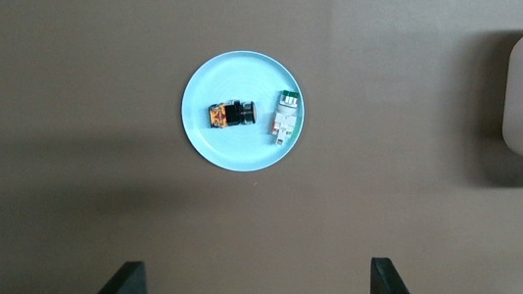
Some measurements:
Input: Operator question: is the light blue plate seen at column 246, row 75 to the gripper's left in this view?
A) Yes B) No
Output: A
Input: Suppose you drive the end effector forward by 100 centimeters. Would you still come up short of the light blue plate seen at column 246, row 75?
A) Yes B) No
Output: B
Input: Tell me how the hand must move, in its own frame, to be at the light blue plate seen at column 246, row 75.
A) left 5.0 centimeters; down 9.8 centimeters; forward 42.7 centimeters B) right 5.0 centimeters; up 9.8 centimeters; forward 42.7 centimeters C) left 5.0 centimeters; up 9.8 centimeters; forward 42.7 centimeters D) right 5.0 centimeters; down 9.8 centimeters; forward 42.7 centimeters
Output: C
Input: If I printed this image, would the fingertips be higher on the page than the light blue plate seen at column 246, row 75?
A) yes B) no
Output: B
